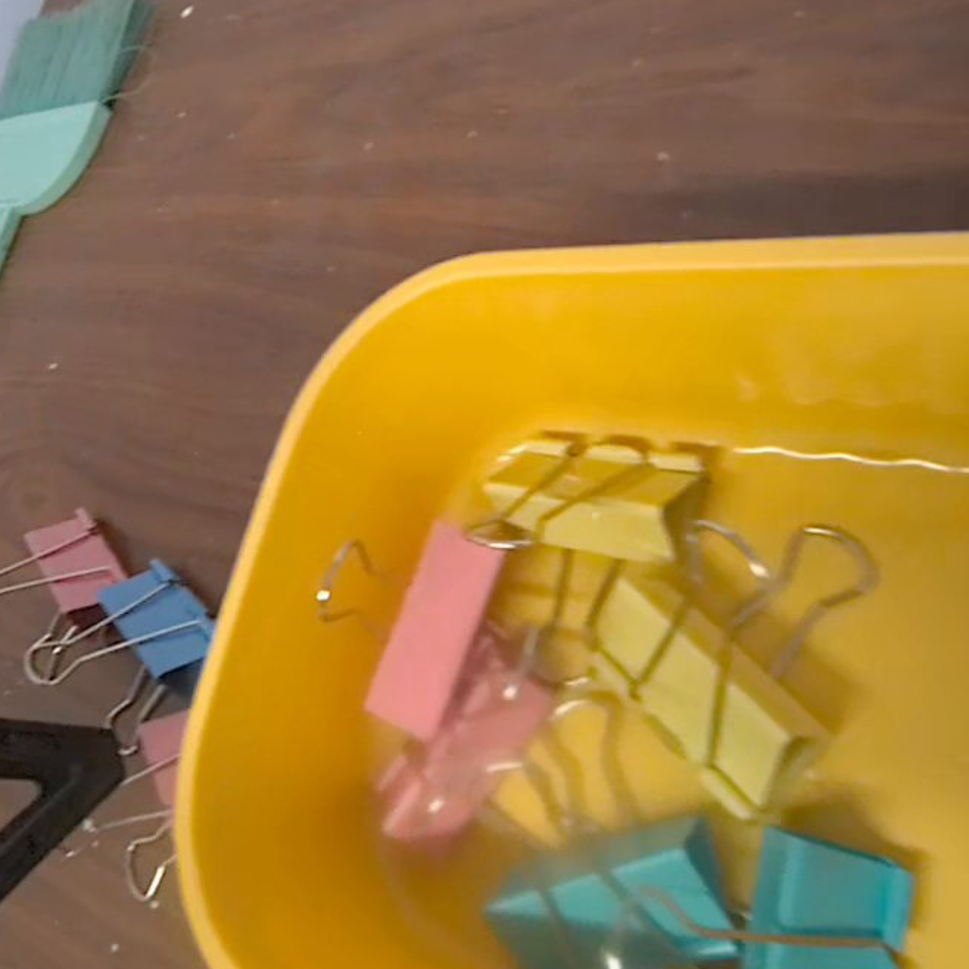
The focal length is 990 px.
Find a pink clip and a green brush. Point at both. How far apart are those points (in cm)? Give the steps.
Pink clip: at (413, 688), depth: about 25.9 cm
Green brush: at (78, 50), depth: about 54.9 cm
Gap in the image plane: about 33.0 cm
Depth gap = 54.9 - 25.9 = 29.0 cm
Straight-line distance = sqrt(gap in the image plane^2 + depth gap^2) = sqrt(33.0^2 + 29.0^2) = 43.9 cm
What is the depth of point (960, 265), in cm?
16.8
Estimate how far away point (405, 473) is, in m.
0.28
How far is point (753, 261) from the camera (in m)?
0.19
